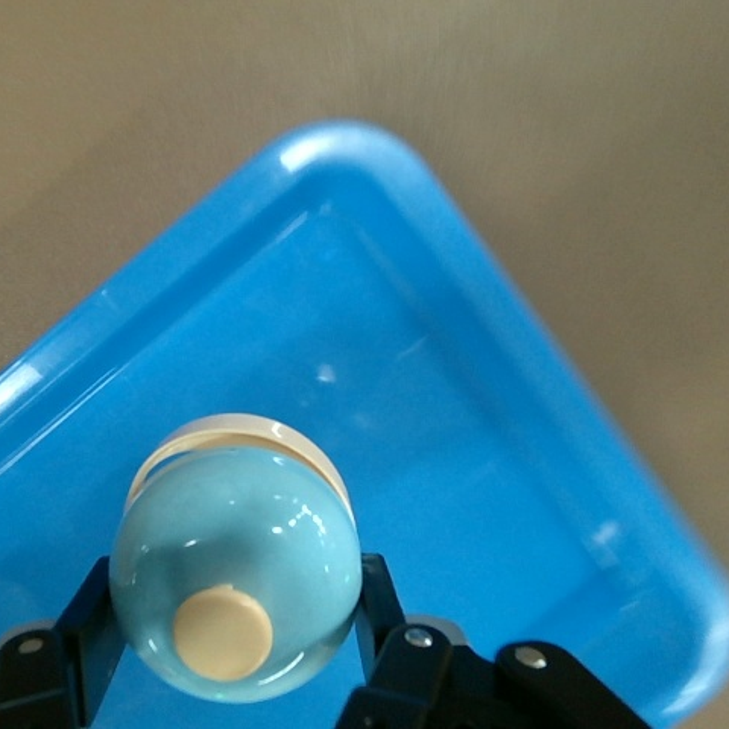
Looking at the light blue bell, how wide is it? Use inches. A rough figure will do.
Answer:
2in
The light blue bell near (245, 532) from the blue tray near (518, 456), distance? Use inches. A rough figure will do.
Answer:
6in
